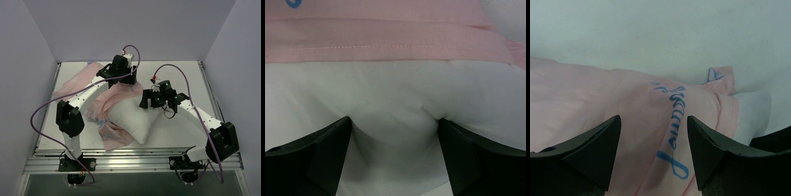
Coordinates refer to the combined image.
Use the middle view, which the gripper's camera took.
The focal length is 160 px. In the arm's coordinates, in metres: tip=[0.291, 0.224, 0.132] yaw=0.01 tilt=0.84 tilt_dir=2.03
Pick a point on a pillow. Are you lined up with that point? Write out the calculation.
Pillow: at (396, 90)
Where the gripper would land, going straight down: (391, 117)
Offset right in the picture ≈ 0.014 m
Offset up in the picture ≈ 0.028 m
Picture right, in the arm's axes = (cos(yaw), sin(yaw)) = (cos(0.01), sin(0.01)) = (1.000, 0.010)
Picture up, in the arm's axes = (-sin(yaw), cos(yaw)) = (-0.010, 1.000)
Move = offset right × picture right + offset up × picture up = 0.014 × (1.000, 0.010) + 0.028 × (-0.010, 1.000) = (0.014, 0.028) m
Target = tip + move = (0.291, 0.224) + (0.014, 0.028) = (0.305, 0.252) m
Length of the move = √(0.014² + 0.028²) = 0.031 m
Lined up (within 0.02 m)? 0.031 ≥ 0.02, so no
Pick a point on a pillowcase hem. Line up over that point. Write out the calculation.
Pillowcase hem: at (387, 40)
Where the gripper would land, going straight down: (391, 117)
Offset right in the picture ≈ 0.006 m (measured parallel to the ground, though from here the point appears left of the landing spot)
Offset up in the picture ≈ 0.065 m
Picture right, in the arm's axes = (cos(yaw), sin(yaw)) = (cos(0.01), sin(0.01)) = (1.000, 0.010)
Picture up, in the arm's axes = (-sin(yaw), cos(yaw)) = (-0.010, 1.000)
Move = offset right × picture right + offset up × picture up = 0.006 × (1.000, 0.010) + 0.065 × (-0.010, 1.000) = (0.005, 0.065) m
Target = tip + move = (0.291, 0.224) + (0.005, 0.065) = (0.296, 0.289) m
Length of the move = √(0.005² + 0.065²) = 0.065 m
Already lined up (within 0.02 m)? 0.065 ≥ 0.02, so no
